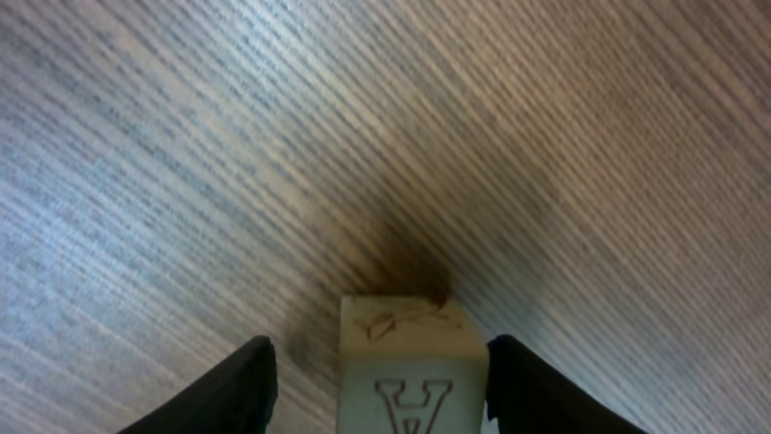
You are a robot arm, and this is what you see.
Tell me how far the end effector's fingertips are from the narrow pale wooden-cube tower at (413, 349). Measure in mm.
roughly 18 millimetres

